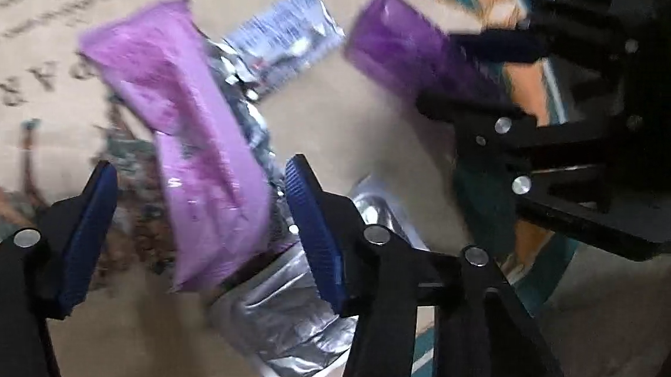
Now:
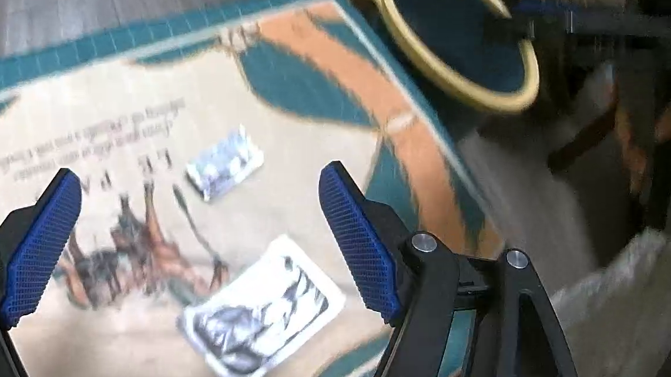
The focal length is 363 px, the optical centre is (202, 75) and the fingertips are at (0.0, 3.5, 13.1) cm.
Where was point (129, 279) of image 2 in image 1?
[127, 248]
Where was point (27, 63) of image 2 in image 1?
out of view
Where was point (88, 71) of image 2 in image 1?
out of view
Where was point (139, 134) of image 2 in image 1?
out of view
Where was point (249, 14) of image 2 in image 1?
out of view
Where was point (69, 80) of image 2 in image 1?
out of view
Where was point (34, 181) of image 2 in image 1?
out of view
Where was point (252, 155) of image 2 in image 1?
[328, 26]
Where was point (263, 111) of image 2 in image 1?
out of view
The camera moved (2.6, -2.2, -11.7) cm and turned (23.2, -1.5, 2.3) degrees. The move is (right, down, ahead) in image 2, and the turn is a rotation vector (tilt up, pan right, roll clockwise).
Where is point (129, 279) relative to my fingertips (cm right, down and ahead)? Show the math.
Same point in image 1: (127, 248)
Lens distortion: too large to triangulate
Estimated depth ≈ 21.2 cm
Right of the camera ≈ -4.9 cm
Down from the camera ≈ 13.7 cm
From the fingertips = (right, down, depth) − fingertips = (-4.9, 13.7, 21.2) − (0.0, 3.5, 13.1) = (-4.9, 10.2, 8.1) cm
Between the fingers? no
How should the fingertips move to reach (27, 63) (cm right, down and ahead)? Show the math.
Same point in image 1: out of view, so can't triangulate
Estimated depth ≈ 30.8 cm
Right of the camera ≈ -16.1 cm
Down from the camera ≈ -1.1 cm
From the fingertips = (right, down, depth) − fingertips = (-16.1, -1.1, 30.8) − (0.0, 3.5, 13.1) = (-16.1, -4.6, 17.7) cm
Between the fingers? no
